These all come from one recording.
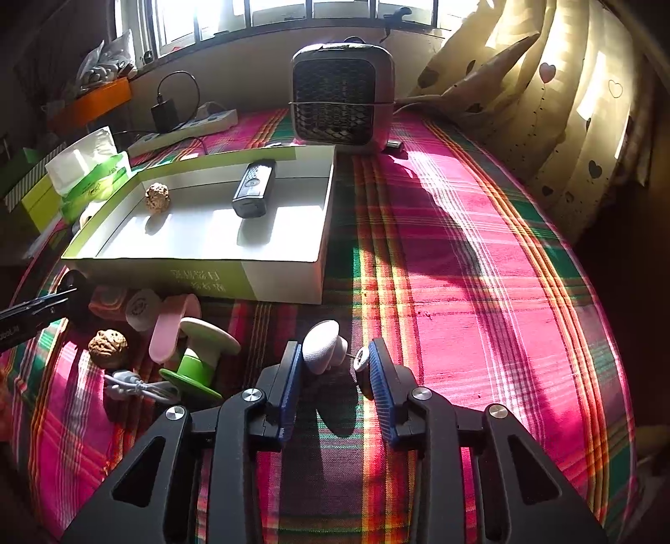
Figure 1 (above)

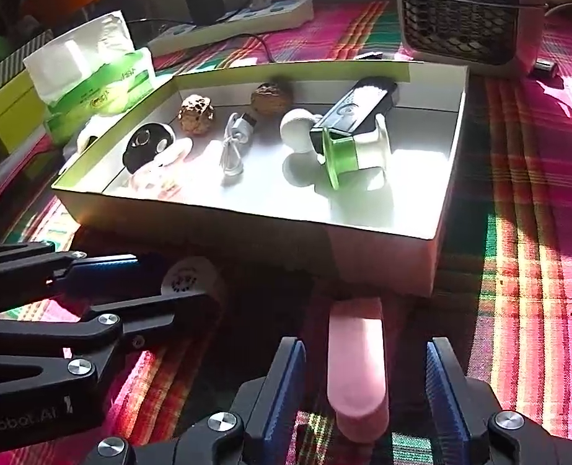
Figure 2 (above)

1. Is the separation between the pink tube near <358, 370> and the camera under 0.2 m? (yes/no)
yes
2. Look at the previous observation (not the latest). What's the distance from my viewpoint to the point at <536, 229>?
The depth is 0.191 m.
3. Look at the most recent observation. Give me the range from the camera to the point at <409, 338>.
0.132 m.
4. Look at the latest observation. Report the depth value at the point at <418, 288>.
The camera is 0.139 m from the point at <418, 288>.
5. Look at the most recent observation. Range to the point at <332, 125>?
Close to 0.202 m.
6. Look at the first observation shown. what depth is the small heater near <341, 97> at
0.214 m, roughly.
